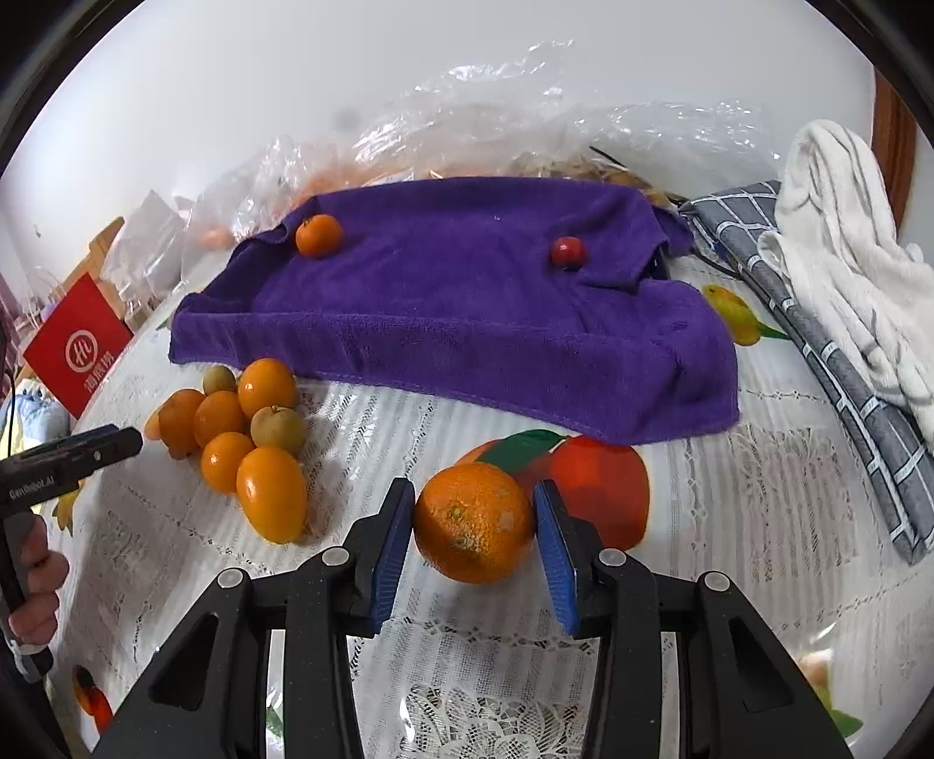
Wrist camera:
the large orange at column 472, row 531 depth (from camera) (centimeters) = 9.7
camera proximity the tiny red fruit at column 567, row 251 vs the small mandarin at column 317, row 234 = tiny red fruit
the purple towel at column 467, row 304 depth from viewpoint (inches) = 8.1
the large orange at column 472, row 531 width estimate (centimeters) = 3.6
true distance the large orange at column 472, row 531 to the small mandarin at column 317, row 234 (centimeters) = 27.2
